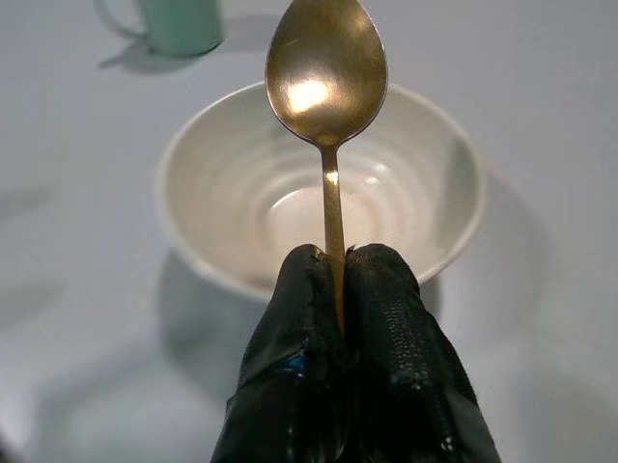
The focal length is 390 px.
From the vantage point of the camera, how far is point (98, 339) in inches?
7.80

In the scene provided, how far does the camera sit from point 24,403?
181 millimetres

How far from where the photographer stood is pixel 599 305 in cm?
20.2

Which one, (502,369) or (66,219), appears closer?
(502,369)

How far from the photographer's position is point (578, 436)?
0.167 m

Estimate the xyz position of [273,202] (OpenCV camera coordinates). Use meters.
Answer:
(-0.022, -0.015, 0.234)

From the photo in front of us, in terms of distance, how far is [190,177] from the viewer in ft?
0.673

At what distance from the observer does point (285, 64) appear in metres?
0.126

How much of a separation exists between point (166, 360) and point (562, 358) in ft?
0.626

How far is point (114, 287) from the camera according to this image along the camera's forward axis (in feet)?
0.704

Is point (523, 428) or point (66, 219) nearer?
point (523, 428)

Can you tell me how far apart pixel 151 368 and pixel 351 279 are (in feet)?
0.482

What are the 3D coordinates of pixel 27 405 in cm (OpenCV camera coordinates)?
(-13.1, 8.2, 18.0)

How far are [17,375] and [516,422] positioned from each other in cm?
23.3

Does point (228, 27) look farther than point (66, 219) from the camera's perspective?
Yes

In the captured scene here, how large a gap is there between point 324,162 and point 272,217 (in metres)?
0.110

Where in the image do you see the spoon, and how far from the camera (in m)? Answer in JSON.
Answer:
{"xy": [328, 87], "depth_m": 0.126}

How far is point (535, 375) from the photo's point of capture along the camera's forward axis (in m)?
0.182
